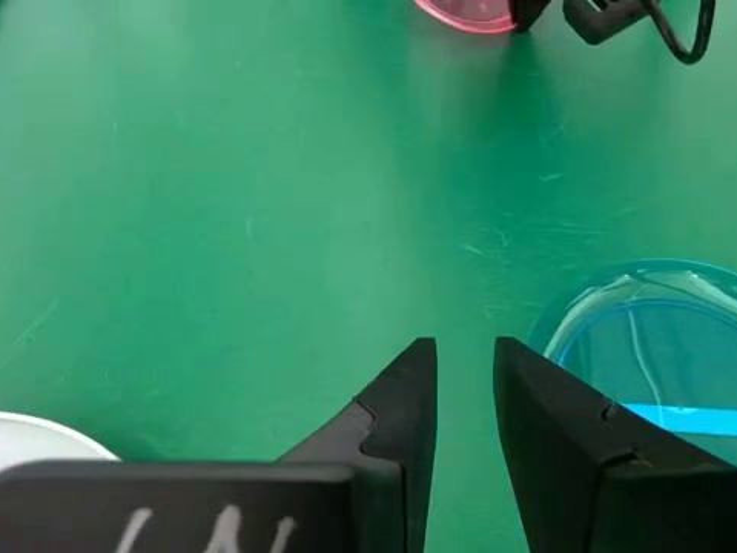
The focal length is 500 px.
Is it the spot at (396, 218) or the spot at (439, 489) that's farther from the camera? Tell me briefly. The farther one is the spot at (396, 218).
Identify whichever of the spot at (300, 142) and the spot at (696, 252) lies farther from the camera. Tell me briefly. That would be the spot at (300, 142).
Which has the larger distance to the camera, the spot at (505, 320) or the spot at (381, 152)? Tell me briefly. The spot at (381, 152) sits farther back.
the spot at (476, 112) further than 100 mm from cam Yep
